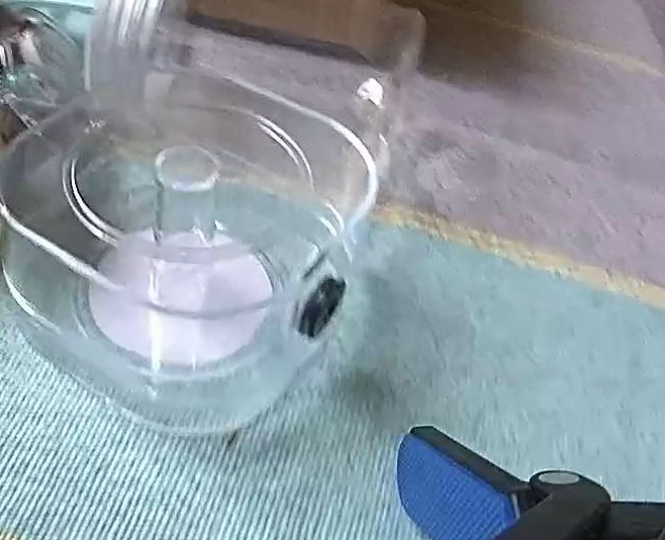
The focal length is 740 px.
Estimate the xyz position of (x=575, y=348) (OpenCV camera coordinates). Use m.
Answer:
(0.065, 0.020, 0.191)

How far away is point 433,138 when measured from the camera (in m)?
0.24

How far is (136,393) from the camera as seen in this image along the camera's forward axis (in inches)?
6.16

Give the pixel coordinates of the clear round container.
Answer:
(183,260)

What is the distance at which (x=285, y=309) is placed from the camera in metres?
0.18

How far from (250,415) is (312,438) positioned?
14mm

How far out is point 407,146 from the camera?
0.24m

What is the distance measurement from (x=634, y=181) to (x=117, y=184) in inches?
6.87

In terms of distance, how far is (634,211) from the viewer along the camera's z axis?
23.8 centimetres

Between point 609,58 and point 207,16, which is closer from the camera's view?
point 207,16

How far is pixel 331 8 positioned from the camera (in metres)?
0.25

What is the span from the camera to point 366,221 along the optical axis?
8.20 inches

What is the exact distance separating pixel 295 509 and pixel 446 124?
148mm

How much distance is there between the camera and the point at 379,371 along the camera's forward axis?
0.17 meters

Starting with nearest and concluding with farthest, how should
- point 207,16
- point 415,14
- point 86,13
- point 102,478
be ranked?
1. point 102,478
2. point 86,13
3. point 207,16
4. point 415,14

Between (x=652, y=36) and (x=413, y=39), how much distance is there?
0.15 metres

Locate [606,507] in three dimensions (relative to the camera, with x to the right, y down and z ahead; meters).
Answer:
(0.038, 0.031, 0.092)

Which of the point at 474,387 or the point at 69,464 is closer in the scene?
the point at 69,464
